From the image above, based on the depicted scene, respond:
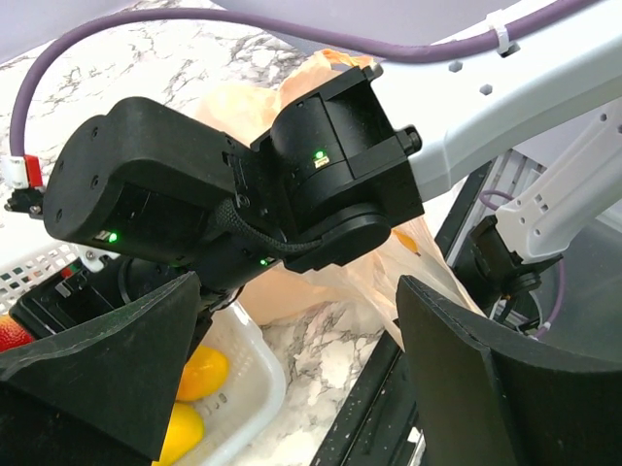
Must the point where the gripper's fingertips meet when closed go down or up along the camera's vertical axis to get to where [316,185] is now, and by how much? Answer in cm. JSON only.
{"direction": "up", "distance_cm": 4.3}

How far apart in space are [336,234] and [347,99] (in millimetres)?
69

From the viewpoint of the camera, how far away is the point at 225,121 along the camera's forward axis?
1.355 ft

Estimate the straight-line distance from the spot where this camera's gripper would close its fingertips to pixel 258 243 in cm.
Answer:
4.3

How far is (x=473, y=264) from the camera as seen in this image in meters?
0.481

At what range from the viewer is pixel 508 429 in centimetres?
6.4

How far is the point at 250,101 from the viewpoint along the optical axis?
0.422 metres

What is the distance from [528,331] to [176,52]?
0.722 meters

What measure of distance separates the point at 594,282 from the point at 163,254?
63.5 centimetres

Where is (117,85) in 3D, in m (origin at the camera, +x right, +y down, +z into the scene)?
(-0.318, -0.246, 0.610)

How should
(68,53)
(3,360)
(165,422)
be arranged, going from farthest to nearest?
(68,53) → (165,422) → (3,360)

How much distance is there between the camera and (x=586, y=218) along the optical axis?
13.80 inches

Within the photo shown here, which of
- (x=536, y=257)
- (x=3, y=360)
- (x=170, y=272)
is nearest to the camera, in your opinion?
(x=3, y=360)

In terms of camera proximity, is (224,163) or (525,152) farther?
(525,152)

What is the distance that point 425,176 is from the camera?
18.0 cm

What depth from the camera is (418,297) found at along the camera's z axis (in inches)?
4.66

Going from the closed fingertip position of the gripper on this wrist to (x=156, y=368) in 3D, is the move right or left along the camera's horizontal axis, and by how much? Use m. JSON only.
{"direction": "left", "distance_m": 0.038}

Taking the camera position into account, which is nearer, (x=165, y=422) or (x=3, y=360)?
(x=3, y=360)

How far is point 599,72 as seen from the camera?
0.164 meters

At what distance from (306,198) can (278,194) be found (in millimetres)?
29

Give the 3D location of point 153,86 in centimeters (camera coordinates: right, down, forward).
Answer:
(-26.4, -24.9, 62.2)

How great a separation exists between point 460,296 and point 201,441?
0.937ft

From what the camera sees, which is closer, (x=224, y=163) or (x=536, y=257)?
(x=224, y=163)

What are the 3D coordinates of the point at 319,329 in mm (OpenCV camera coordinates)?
(7, 112, 464)

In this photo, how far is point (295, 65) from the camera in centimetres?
71.3

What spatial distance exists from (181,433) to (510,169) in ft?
2.116

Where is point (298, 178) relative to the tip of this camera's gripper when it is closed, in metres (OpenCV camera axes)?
(-0.001, -0.048, 0.037)
